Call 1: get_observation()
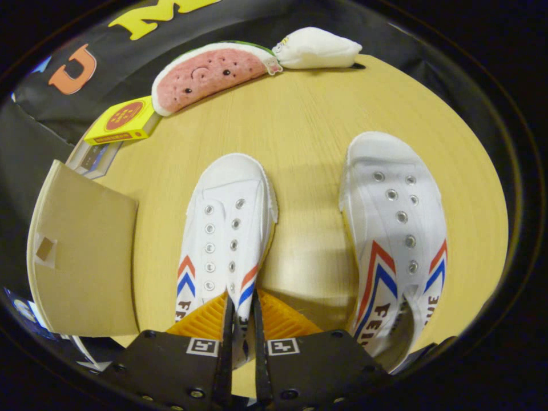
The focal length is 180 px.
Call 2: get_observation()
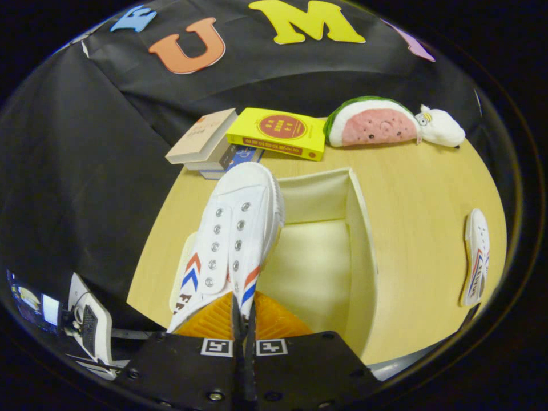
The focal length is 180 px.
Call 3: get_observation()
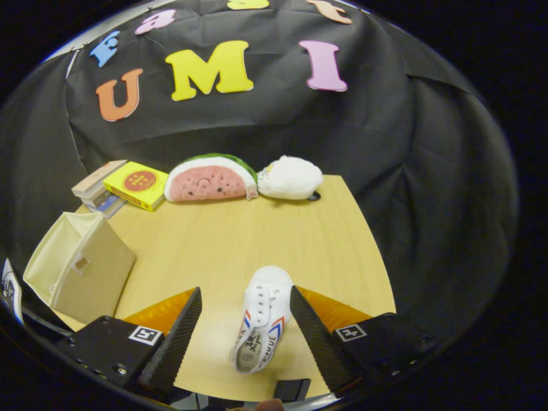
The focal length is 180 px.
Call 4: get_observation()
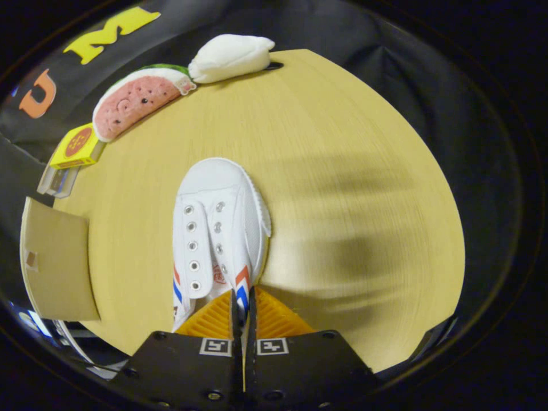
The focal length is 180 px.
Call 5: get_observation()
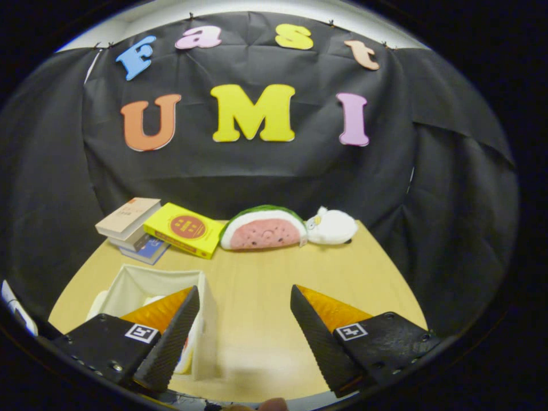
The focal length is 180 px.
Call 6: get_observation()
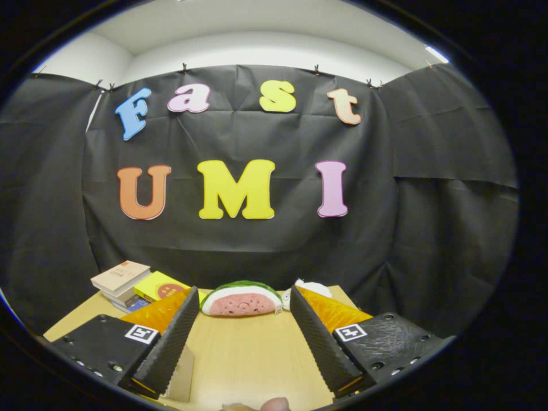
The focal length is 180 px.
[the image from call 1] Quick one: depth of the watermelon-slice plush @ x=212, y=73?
Approximately 9.9 inches.
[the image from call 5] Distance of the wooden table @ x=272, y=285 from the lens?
It's about 18.2 inches away.
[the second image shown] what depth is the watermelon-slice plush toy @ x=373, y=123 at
That's 14.7 inches.
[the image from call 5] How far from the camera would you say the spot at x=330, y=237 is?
Looks like 23.8 inches.
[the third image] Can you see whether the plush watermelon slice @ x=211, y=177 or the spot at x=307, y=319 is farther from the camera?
The plush watermelon slice @ x=211, y=177 is further.
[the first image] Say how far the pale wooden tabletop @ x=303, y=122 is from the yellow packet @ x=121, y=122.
The distance is about 18.7 inches.
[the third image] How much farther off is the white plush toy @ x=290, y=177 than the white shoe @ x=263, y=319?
That's about 10.4 inches.
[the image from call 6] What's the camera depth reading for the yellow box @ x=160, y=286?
Estimated at 21.7 inches.
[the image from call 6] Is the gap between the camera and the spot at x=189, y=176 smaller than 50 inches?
yep
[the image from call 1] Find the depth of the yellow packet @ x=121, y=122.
Estimated at 12.4 inches.
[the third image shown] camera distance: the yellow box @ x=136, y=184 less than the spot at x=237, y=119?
yep
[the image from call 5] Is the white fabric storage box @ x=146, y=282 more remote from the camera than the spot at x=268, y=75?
nope
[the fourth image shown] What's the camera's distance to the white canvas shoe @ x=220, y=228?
Roughly 5.7 inches.
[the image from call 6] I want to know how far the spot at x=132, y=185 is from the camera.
Close to 30.0 inches.
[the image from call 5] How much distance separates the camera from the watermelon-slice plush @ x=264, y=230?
The watermelon-slice plush @ x=264, y=230 sits about 22.8 inches away.
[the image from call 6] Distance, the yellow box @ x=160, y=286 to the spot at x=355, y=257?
38.2 inches or so.
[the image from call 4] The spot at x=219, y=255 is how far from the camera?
That's 5.5 inches.
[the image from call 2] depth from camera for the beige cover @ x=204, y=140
That's 18.7 inches.
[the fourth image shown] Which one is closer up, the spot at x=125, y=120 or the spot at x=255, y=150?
It looks like the spot at x=255, y=150 is nearer.
